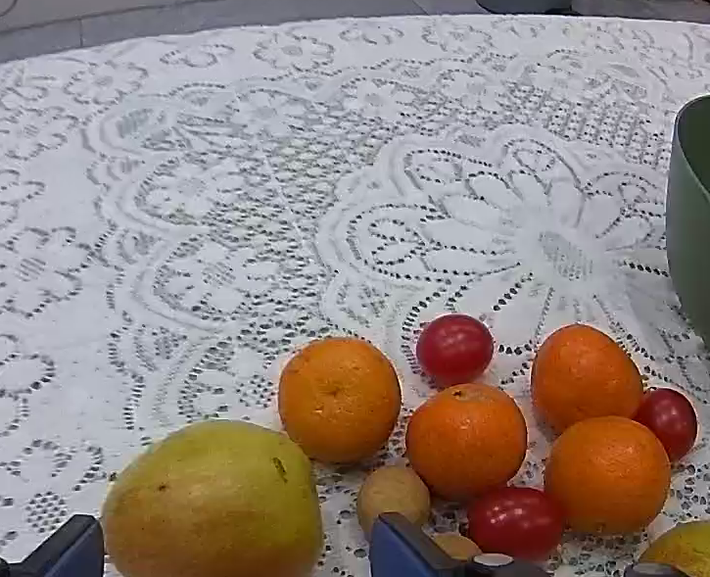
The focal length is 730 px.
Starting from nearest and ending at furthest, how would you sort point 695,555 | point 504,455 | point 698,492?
1. point 695,555
2. point 504,455
3. point 698,492

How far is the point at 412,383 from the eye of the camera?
30.9 cm

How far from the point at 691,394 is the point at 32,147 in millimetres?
400

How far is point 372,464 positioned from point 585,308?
0.471 ft

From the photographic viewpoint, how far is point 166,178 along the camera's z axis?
0.40m

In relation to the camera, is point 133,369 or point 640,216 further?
point 640,216

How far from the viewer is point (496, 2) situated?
173.3cm

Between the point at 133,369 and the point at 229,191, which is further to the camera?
the point at 229,191

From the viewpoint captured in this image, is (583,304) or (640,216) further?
(640,216)

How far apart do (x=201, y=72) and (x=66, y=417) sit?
30.7 cm

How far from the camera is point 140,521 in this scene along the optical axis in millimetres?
197

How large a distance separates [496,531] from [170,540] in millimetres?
110

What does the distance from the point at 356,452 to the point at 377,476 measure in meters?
0.01

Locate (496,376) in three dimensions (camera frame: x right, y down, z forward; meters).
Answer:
(0.062, 0.037, 0.315)

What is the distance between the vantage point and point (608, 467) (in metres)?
0.24

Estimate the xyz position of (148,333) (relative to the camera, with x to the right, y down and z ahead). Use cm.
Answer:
(-9.1, 1.9, 31.3)

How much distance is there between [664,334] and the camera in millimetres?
345

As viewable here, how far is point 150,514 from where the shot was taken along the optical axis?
19.6cm

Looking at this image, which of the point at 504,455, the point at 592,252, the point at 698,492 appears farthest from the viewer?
the point at 592,252

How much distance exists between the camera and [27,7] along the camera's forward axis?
59.26 inches

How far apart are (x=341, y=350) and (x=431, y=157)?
205mm

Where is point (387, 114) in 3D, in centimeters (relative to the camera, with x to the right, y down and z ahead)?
(2.3, -11.4, 47.3)

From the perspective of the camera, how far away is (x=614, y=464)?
0.24 meters
